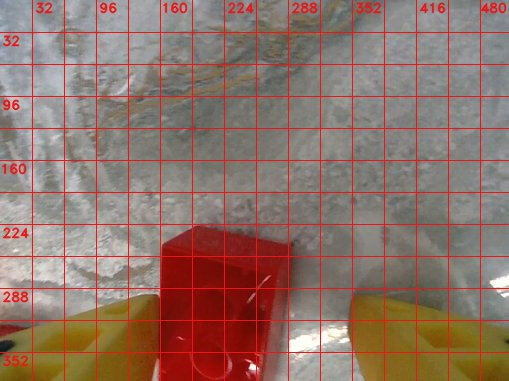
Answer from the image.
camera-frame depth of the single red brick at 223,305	8.2 cm
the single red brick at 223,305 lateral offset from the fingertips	Left: 0.9 cm
